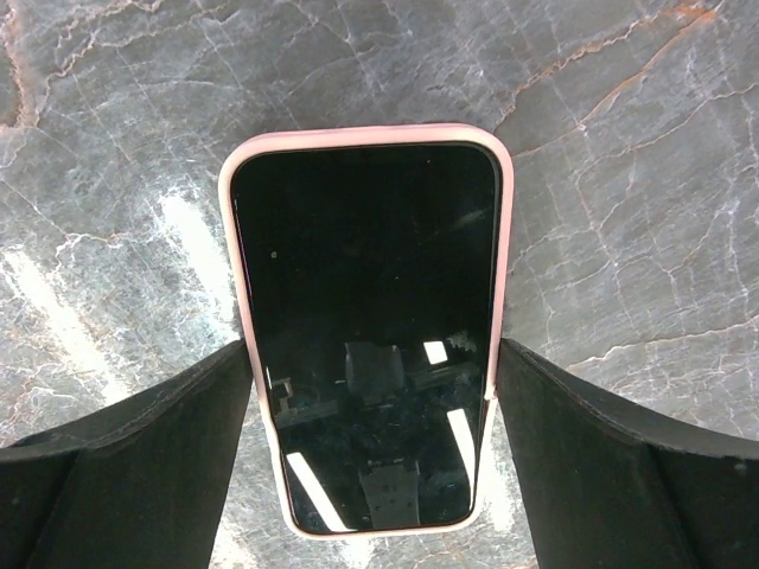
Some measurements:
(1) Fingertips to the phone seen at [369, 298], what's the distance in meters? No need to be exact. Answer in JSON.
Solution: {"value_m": 0.02}
